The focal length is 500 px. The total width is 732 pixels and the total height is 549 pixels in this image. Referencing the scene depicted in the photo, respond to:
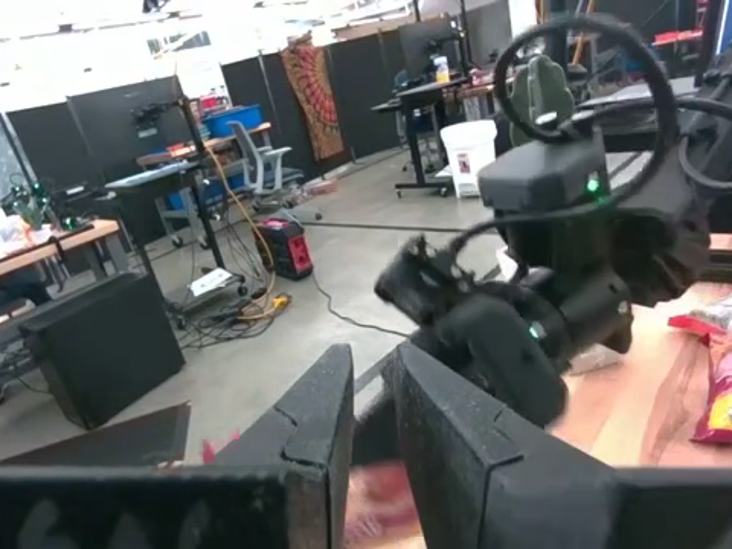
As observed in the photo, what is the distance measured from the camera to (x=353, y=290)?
3124 millimetres

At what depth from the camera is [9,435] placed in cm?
233.2

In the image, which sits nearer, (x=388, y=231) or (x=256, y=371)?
(x=256, y=371)

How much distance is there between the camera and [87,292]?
2290 millimetres

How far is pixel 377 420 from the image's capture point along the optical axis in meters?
0.260

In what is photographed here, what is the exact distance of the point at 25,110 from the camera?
147.67 inches

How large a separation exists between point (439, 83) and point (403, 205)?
109.6 centimetres

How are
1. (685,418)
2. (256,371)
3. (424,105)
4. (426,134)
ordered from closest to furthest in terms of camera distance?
(685,418), (256,371), (424,105), (426,134)

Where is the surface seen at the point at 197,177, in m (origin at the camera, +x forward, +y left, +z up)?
(3.304, 1.157, 0.663)

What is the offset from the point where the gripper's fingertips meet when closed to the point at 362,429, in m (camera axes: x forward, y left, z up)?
(0.153, 0.004, -0.062)

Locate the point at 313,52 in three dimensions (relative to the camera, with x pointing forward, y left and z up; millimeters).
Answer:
(5516, 600, 2489)

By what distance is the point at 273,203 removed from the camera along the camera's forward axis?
4.716 metres

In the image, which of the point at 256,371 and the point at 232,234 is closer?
the point at 256,371

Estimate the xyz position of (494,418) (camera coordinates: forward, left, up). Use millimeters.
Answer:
(73, -18, -21)

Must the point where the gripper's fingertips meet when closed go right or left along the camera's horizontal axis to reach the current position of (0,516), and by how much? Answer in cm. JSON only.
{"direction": "left", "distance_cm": 2.8}

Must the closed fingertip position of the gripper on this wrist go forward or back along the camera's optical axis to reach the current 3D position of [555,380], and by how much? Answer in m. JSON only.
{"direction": "forward", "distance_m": 0.104}

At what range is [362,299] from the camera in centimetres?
297.8

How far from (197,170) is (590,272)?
327.2cm

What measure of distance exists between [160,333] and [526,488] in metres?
2.677

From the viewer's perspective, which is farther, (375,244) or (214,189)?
(214,189)

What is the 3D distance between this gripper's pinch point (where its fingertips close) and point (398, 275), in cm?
17.9

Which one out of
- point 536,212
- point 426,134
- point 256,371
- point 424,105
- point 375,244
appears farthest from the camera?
point 426,134

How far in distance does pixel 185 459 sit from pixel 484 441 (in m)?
2.095

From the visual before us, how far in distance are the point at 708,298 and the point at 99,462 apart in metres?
2.169

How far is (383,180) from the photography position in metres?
5.587

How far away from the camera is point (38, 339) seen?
78.84 inches

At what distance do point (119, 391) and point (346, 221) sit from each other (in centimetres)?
268.1
